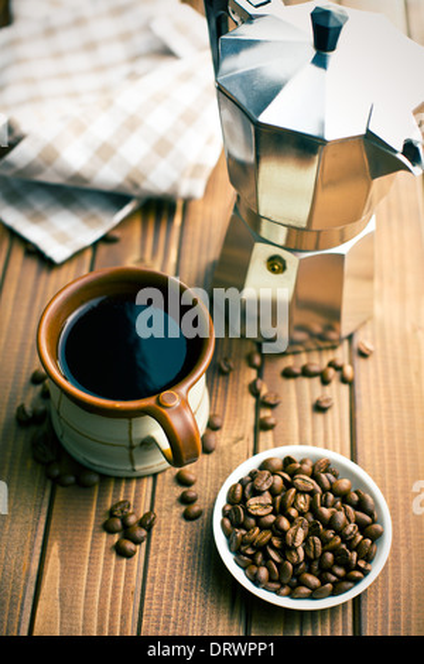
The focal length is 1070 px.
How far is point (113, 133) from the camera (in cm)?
72.2
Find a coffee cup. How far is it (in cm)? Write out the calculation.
Location: (106, 363)
Edges: (112, 267), (142, 473)
Size in pixels = sqrt((142 - 112)^2 + (473 - 267)^2) = 208 px
True size: about 11.5 cm
Depth = focal length * true size / size in pixels = 1070 * 11.5 / 208 = 59.2 cm
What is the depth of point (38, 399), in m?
0.650
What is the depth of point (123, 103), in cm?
73.2
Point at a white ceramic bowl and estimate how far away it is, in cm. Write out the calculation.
Location: (344, 472)
Edges: (214, 527), (390, 522)
Size in pixels = sqrt((390 - 214)^2 + (527 - 522)^2) = 176 px
True size: about 9.9 cm
Depth = focal length * true size / size in pixels = 1070 * 9.9 / 176 = 60.2 cm
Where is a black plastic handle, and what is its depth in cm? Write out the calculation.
Location: (327, 27)
Edges: (322, 51), (330, 7)
Size in pixels = sqrt((330 - 322)^2 + (51 - 7)^2) = 45 px
True size: about 2.2 cm
Depth = focal length * true size / size in pixels = 1070 * 2.2 / 45 = 52.3 cm
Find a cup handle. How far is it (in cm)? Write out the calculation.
Location: (177, 427)
Edges: (164, 392), (190, 462)
Size in pixels = sqrt((190 - 164)^2 + (462 - 392)^2) = 75 px
True size: about 3.8 cm
Depth = focal length * true size / size in pixels = 1070 * 3.8 / 75 = 54.2 cm
